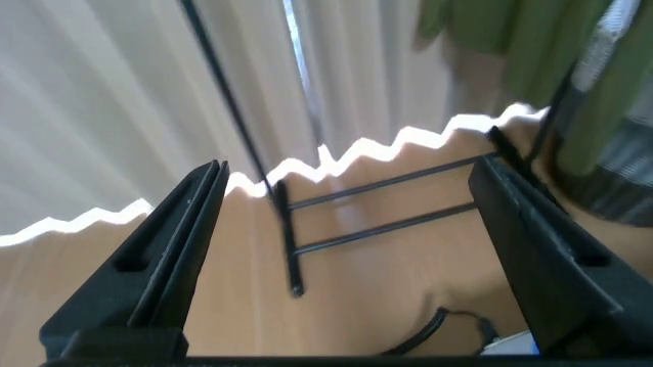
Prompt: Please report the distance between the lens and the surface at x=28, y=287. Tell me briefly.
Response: Roughly 1.067m.

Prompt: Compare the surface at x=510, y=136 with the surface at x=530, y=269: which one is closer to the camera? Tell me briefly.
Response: That's the surface at x=530, y=269.

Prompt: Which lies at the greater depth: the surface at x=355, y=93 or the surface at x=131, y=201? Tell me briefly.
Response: The farther one is the surface at x=131, y=201.

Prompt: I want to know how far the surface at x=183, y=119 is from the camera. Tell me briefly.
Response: The depth is 0.935m.

